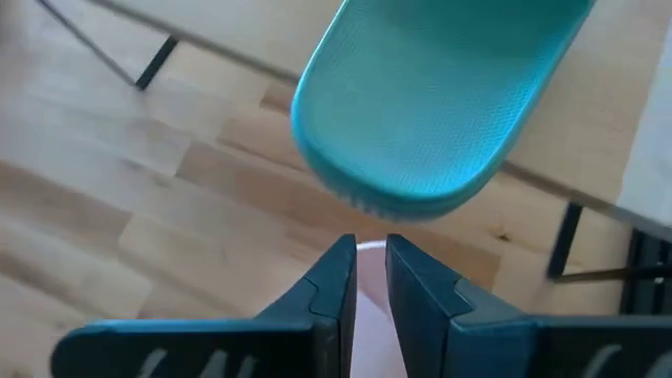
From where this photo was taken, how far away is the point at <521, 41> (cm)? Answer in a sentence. The point at <521, 41> lies at roughly 12.6 centimetres from the camera.
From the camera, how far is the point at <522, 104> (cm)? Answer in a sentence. The camera sees the point at <522, 104> at a depth of 11.8 centimetres.
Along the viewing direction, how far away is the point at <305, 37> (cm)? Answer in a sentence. The distance between the camera and the point at <305, 37> comes out to 16.5 centimetres.
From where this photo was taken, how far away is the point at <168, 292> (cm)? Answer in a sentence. Along the camera's viewing axis, the point at <168, 292> is 28.0 centimetres out.
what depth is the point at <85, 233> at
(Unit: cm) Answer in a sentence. The image puts the point at <85, 233> at a depth of 29.9 centimetres.
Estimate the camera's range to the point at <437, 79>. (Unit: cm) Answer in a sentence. From where the picture was taken, the point at <437, 79> is about 12.5 centimetres away.
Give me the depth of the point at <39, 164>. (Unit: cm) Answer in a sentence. The distance between the camera and the point at <39, 164> comes out to 32.3 centimetres.
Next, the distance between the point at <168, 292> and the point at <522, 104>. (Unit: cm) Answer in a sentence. Going straight from the point at <168, 292> to the point at <522, 104> covers 28.7 centimetres.
